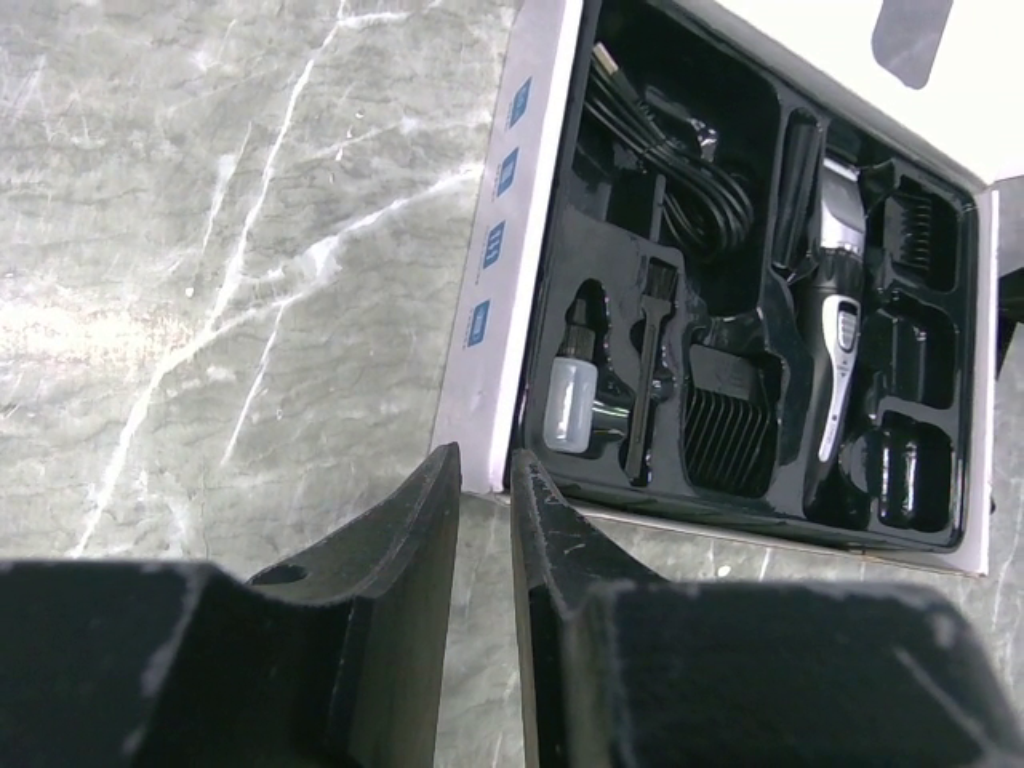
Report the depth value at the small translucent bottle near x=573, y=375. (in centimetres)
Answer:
21 cm, roughly.
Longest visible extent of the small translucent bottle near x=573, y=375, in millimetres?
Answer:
Maybe 53 mm.
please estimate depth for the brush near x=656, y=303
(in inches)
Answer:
The brush near x=656, y=303 sits about 9 in away.
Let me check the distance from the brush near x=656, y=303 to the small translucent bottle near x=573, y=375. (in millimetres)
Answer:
Just about 47 mm.
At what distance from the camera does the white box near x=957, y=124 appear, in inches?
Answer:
Depth: 12 in.
